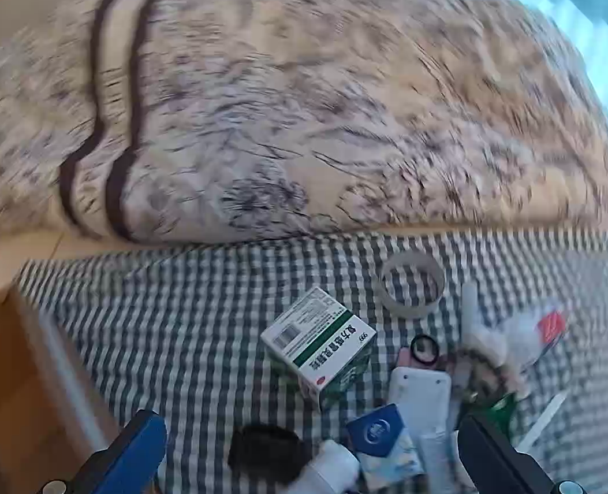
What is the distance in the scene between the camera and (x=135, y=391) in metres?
0.369

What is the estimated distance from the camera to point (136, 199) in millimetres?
463

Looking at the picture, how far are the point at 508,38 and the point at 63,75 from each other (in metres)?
0.844

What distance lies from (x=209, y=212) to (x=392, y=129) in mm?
279

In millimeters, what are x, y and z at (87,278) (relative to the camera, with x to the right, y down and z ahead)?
(-335, 34, 475)

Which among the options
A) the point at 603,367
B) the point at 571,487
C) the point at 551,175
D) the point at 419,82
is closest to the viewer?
the point at 571,487

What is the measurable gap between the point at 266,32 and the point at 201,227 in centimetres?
39.8

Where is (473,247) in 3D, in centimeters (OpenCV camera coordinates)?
(23.2, -0.7, 45.1)

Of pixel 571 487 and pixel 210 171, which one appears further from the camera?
pixel 210 171

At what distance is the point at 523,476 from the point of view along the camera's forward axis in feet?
0.200

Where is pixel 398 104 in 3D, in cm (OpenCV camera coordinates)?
(14.3, -22.7, 51.0)

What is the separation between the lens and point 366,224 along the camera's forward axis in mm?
485

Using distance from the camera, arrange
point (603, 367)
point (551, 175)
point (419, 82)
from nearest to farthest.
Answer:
point (603, 367) → point (551, 175) → point (419, 82)

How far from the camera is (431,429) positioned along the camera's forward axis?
0.990 feet

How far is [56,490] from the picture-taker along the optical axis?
55 millimetres

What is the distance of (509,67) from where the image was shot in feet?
1.571

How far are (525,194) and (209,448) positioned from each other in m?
0.543

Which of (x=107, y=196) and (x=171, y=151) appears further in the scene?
(x=171, y=151)

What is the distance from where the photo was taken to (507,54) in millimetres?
485

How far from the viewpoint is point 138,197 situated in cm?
46.4

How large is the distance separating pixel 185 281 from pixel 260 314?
0.119 metres

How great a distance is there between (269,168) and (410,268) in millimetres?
226
